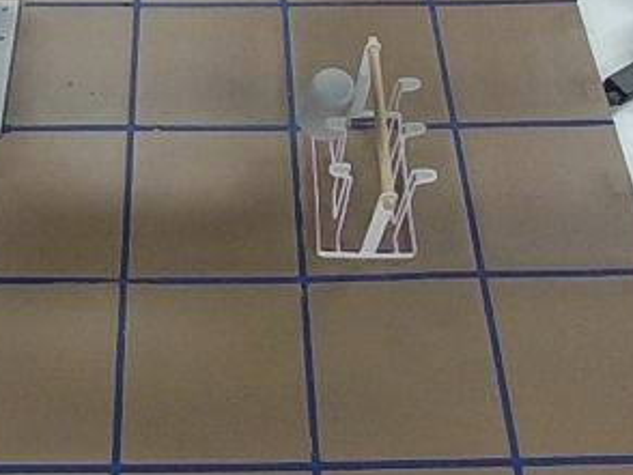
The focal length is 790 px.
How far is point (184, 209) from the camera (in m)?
1.114
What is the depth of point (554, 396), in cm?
98.0
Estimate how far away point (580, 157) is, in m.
1.148
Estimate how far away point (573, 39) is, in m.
1.256
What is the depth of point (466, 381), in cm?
99.3
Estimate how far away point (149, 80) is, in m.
1.223
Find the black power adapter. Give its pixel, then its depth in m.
(629, 80), 1.277 m
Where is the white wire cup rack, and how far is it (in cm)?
(362, 185), 112.7 cm
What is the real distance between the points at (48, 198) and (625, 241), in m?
0.796
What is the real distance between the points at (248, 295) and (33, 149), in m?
0.383
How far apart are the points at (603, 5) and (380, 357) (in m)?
0.807
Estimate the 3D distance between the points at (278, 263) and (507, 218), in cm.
32.5
